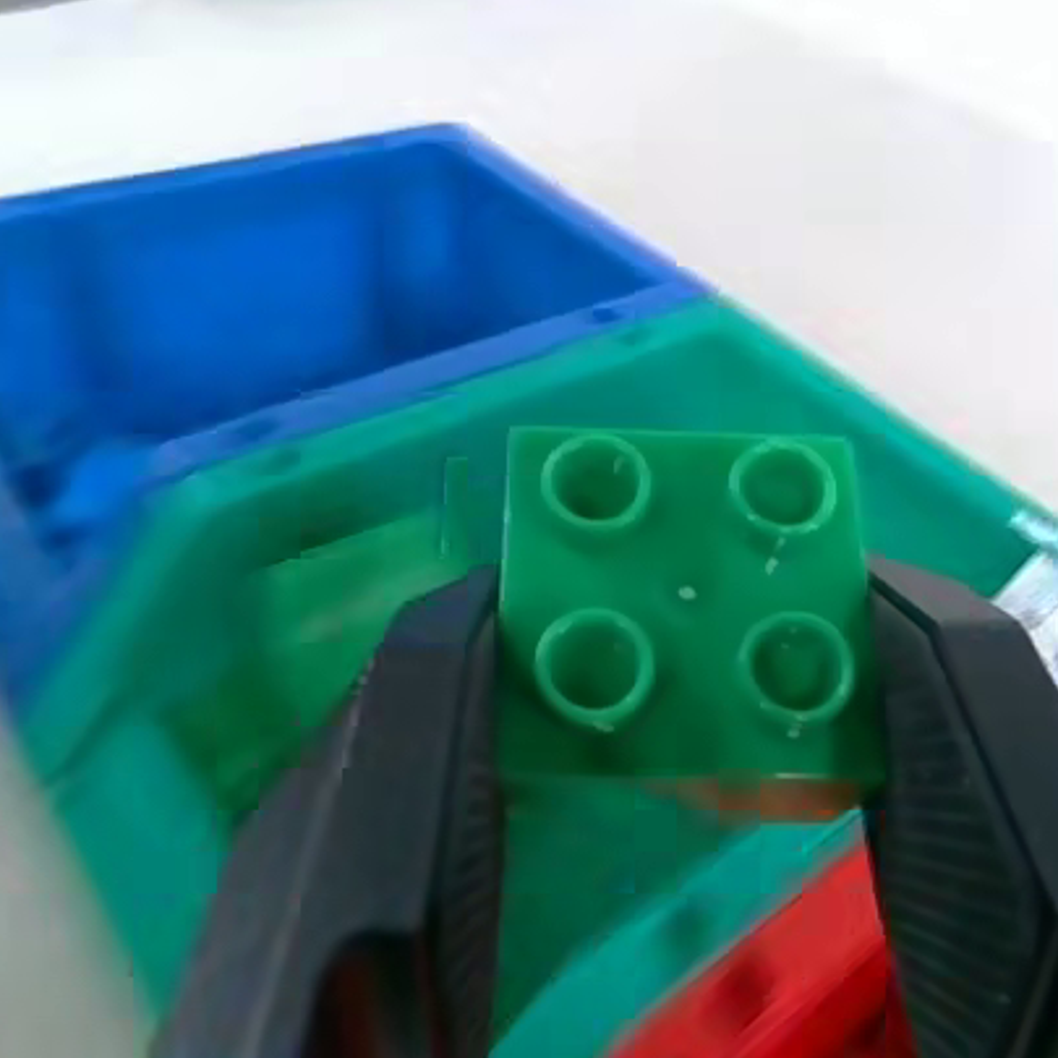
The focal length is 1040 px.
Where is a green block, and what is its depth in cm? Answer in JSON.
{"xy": [683, 570], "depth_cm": 8.8}
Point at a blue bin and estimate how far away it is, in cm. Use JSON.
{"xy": [108, 335], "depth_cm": 28.4}
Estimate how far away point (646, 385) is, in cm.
25.2
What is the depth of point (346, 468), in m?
0.201
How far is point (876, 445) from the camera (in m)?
0.242
